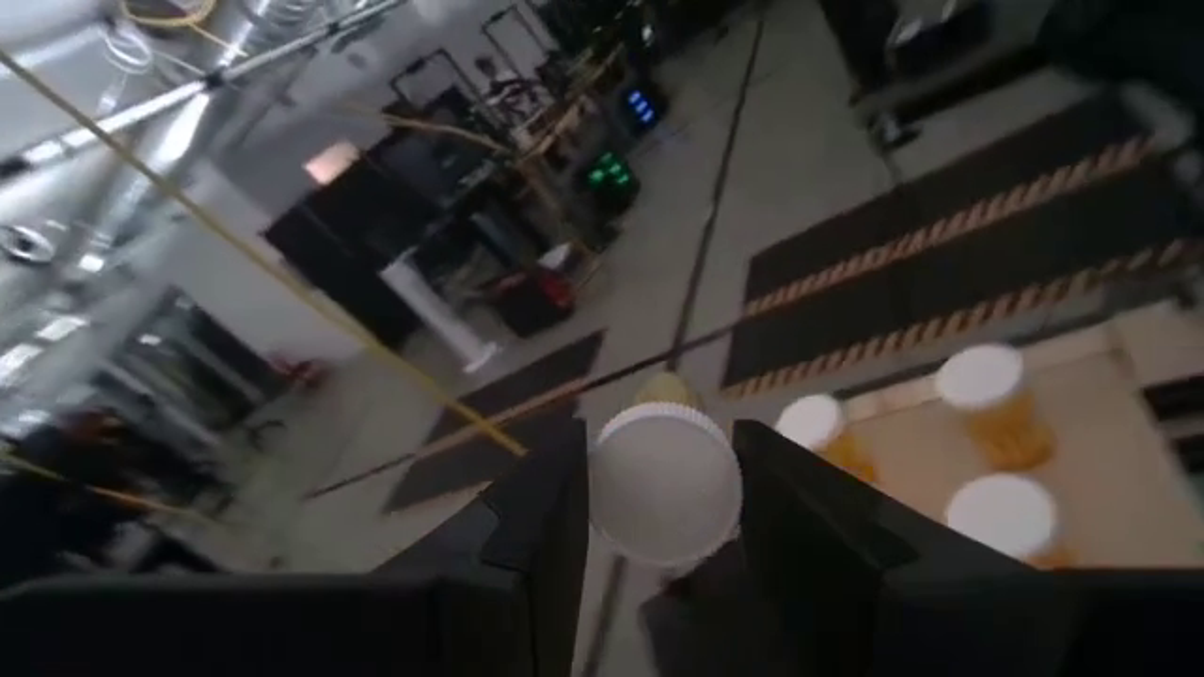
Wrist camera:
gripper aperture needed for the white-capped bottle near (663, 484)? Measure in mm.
About 27 millimeters
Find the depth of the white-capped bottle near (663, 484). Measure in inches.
About 4.0 inches
